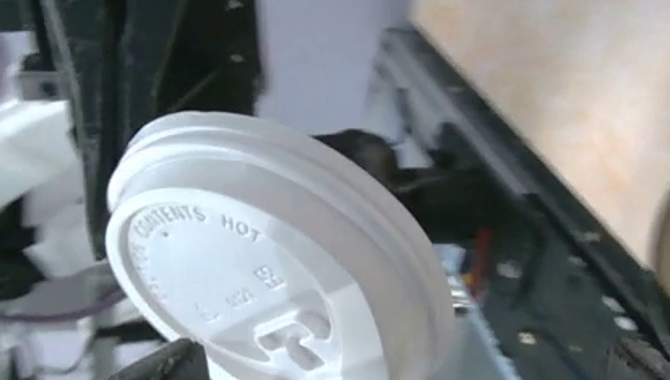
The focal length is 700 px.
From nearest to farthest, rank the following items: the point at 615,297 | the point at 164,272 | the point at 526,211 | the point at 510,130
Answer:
the point at 164,272
the point at 615,297
the point at 526,211
the point at 510,130

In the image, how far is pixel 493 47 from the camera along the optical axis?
0.580 meters

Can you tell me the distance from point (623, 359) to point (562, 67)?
1.284ft

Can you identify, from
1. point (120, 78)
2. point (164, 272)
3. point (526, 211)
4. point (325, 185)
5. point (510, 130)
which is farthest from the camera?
point (510, 130)

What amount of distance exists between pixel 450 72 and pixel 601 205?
27.0 centimetres

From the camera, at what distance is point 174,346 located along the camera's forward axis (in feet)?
0.445

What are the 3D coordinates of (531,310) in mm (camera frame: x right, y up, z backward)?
(144, -88, -498)

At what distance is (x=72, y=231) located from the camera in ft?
1.680

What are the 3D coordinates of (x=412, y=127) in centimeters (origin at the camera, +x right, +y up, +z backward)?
(8.2, 6.4, -73.0)

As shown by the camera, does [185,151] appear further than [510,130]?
No

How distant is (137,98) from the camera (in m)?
0.200

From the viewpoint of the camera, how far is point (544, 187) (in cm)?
50.7

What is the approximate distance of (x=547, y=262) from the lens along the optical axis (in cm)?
48.5

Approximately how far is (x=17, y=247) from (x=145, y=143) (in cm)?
37.1

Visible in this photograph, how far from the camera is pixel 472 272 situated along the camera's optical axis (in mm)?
585

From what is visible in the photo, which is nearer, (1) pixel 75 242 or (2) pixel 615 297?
(2) pixel 615 297

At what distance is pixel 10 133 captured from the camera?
40.8 cm

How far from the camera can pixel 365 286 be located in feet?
0.482

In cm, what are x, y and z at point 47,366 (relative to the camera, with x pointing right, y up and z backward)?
(-31.6, -19.7, -80.4)

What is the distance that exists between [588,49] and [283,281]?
0.365 m

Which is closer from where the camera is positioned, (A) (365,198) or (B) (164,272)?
(A) (365,198)

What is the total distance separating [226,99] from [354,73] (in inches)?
23.75

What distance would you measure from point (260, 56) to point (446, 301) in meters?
0.129
